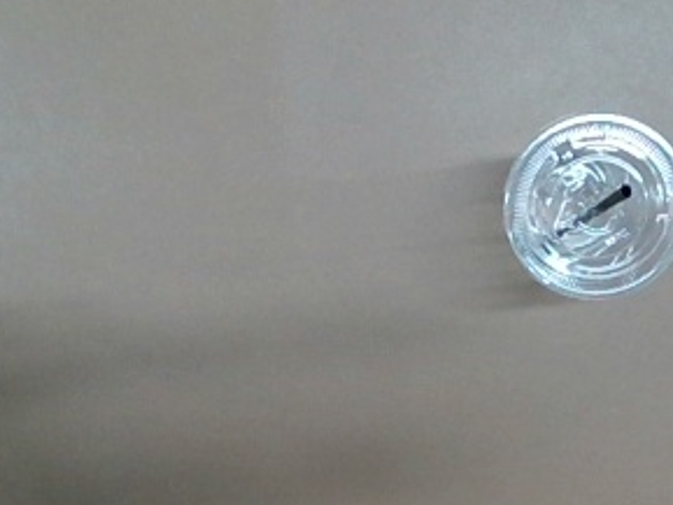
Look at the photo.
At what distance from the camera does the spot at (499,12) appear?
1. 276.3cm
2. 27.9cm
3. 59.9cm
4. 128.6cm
3
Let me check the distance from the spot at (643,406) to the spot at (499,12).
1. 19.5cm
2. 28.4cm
2
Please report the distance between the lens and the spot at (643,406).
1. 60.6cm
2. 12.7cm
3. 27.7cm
1
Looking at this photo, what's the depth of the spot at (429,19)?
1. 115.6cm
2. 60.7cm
2
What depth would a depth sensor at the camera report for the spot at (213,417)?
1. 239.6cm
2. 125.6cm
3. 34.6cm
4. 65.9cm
4
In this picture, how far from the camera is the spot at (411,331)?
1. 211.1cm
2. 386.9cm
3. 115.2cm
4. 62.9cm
4
